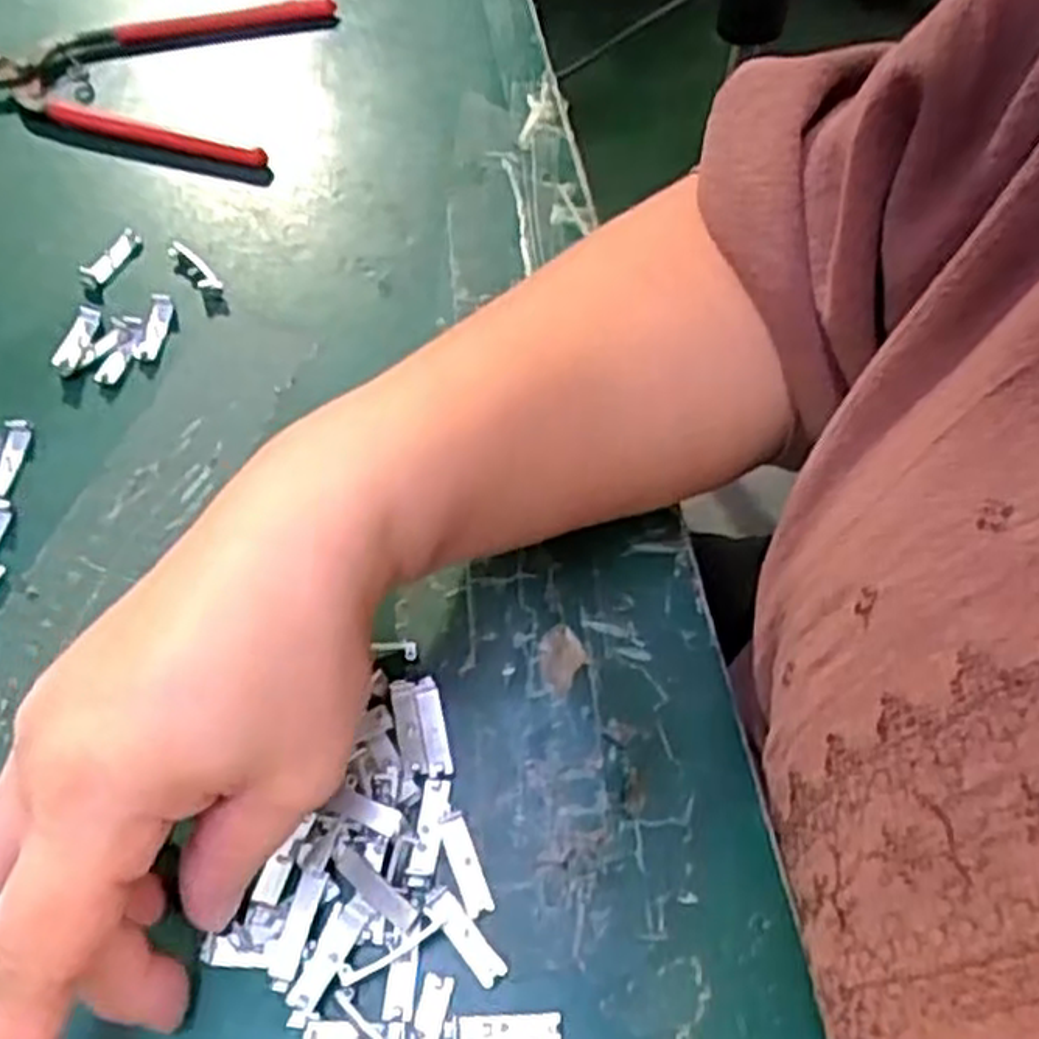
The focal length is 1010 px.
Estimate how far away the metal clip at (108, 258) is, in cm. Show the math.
Opposite edges: (85, 280), (139, 235)
Real size ≈ 2.7 cm
Size in the image = √((139 − 85)² + (280 − 235)²) = 70 px
Distance from the camera = focal length × real size ÷ size in the image = 1010 × 2.7 ÷ 70 = 39.0 cm
